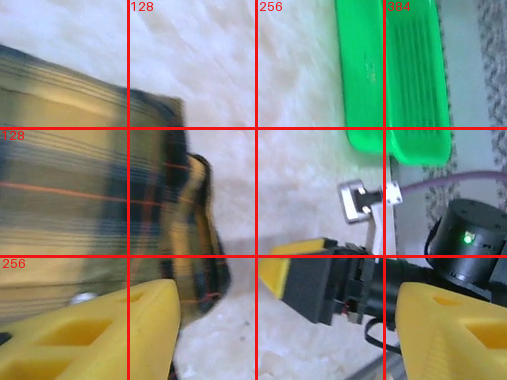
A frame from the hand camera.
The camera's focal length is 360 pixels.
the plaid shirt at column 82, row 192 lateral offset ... 133mm to the left.
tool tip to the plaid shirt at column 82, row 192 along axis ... 130mm.
